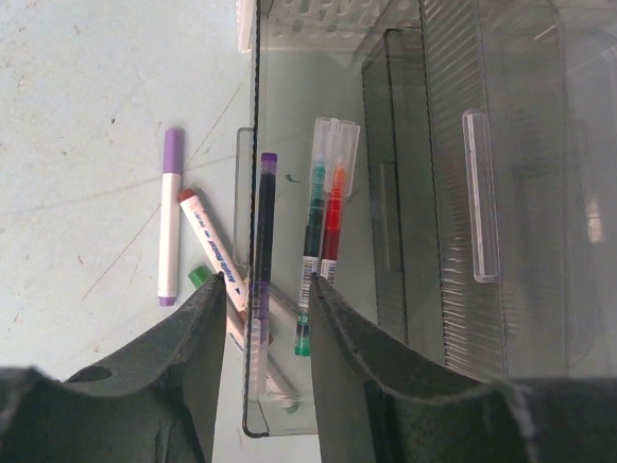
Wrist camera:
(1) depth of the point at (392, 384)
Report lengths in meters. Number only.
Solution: 0.069
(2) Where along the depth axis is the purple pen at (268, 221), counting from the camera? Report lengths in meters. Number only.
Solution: 0.253
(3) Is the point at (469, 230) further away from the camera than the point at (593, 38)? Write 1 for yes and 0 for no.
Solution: 0
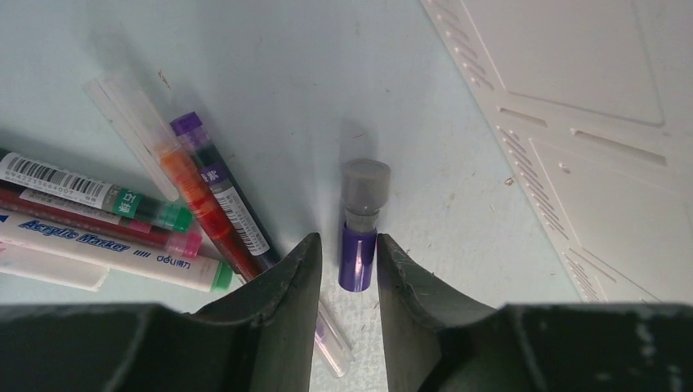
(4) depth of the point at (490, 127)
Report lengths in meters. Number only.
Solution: 0.145
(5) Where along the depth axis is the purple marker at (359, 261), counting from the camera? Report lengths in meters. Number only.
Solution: 0.148
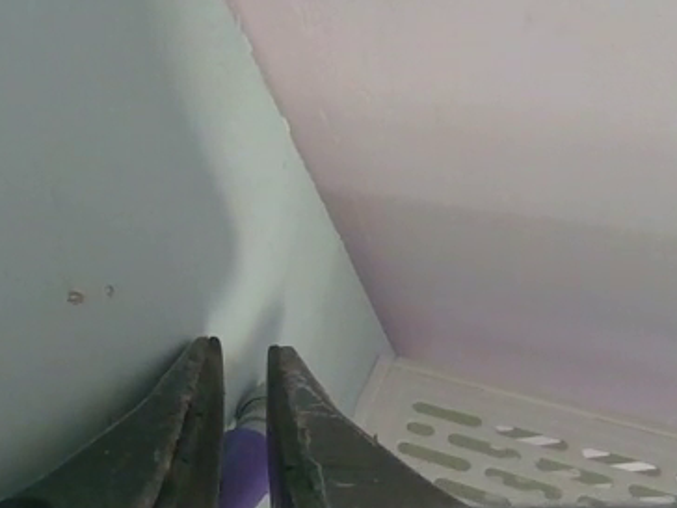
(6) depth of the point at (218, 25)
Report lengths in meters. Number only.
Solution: 0.129
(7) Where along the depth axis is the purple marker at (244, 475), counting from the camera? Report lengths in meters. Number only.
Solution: 0.148
